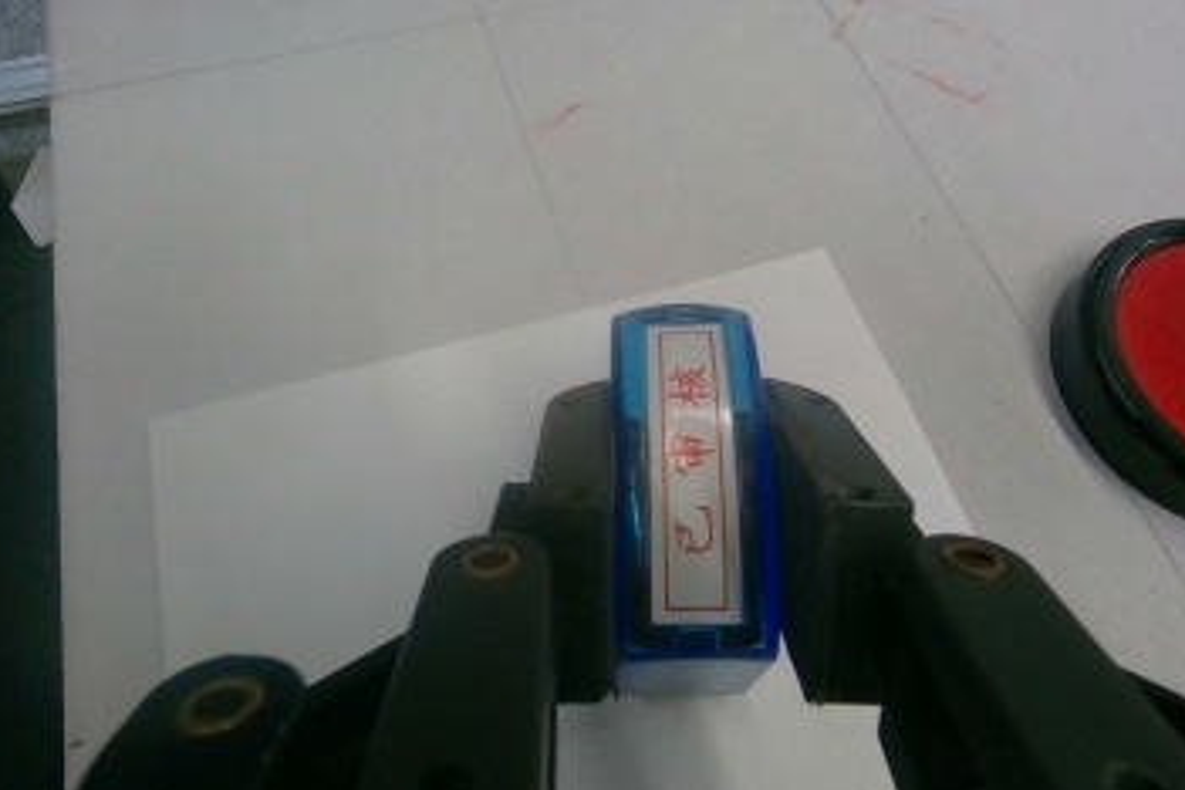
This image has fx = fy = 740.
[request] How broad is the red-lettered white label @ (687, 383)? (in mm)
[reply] 10 mm
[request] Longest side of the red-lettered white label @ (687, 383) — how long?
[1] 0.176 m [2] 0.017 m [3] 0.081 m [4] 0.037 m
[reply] [4] 0.037 m
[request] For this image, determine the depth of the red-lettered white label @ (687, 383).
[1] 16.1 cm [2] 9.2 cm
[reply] [2] 9.2 cm
